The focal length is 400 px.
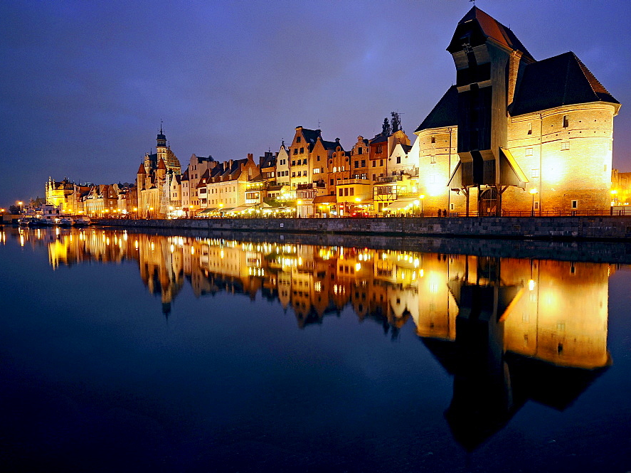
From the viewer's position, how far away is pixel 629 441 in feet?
14.2

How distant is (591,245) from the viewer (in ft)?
89.1

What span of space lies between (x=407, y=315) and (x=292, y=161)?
179ft

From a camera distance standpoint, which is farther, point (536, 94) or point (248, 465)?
point (536, 94)

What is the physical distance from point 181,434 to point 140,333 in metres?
5.12

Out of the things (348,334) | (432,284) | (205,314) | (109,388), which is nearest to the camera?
(109,388)

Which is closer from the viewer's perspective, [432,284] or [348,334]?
[348,334]

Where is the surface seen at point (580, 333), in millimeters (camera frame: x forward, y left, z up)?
(8240, -5566, -2046)

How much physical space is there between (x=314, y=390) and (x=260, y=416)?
3.41 ft

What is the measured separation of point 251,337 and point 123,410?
357 cm

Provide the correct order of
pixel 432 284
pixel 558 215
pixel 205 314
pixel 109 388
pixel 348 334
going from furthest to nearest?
1. pixel 558 215
2. pixel 432 284
3. pixel 205 314
4. pixel 348 334
5. pixel 109 388

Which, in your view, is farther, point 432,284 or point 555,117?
point 555,117

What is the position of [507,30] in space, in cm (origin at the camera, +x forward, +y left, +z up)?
(4005, -1952, 2087)

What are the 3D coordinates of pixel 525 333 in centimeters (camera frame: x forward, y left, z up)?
(817, -436, -202)

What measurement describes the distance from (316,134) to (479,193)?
3415cm

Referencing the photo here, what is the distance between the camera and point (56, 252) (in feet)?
100

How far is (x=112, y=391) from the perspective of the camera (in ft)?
19.2

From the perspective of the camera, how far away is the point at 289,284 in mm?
15089

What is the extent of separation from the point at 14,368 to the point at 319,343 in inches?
212

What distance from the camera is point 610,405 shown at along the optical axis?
16.9ft

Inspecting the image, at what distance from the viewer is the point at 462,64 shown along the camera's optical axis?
35964 millimetres

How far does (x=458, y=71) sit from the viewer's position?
36592 millimetres

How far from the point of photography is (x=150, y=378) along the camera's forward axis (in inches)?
251
